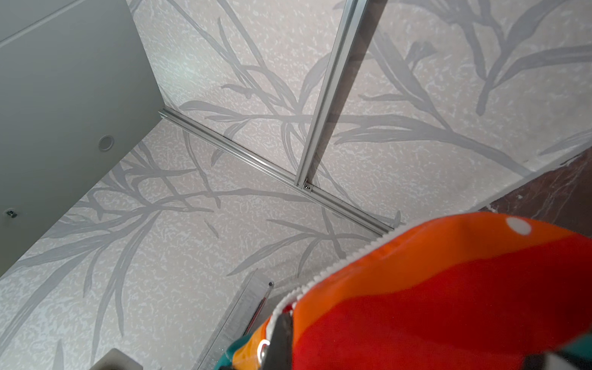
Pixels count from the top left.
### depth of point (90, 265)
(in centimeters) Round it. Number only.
68

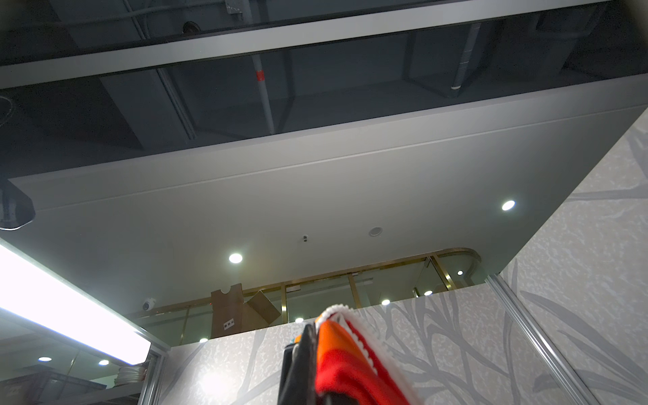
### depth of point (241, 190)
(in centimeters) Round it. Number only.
169

